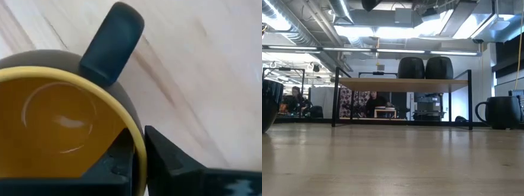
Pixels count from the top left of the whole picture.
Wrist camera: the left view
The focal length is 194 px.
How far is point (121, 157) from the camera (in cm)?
6.9
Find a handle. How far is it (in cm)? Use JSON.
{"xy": [112, 45], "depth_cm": 8.3}
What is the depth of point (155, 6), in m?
0.18
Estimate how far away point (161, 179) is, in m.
0.07
